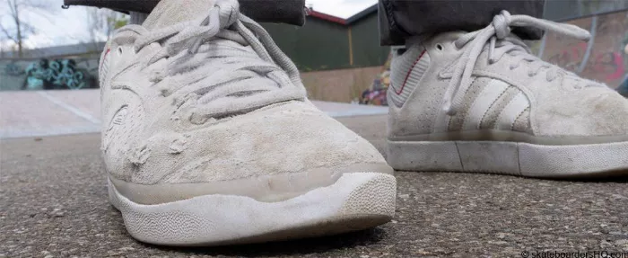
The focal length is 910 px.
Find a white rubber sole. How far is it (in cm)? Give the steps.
Location: (262, 216)
Edges: (125, 224), (394, 202)
Size in the image = sqrt((394 - 125)**2 + (224 - 202)**2) = 270 px
Real size ~ 12.0 cm
Depth = focal length * real size / size in the image = 910 * 12.0 / 270 = 40.4 cm
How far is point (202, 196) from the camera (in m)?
0.414
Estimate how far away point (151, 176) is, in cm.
43.3
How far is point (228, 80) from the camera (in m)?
0.453
